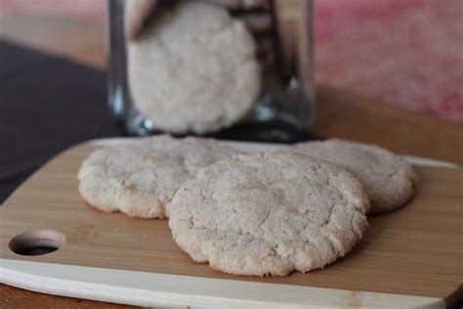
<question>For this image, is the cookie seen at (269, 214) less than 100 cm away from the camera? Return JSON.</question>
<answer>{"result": true}</answer>
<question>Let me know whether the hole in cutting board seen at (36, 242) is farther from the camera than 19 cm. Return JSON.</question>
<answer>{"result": true}</answer>
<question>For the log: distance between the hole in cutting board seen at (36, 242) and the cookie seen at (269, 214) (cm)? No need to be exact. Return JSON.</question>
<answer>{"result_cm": 10}</answer>
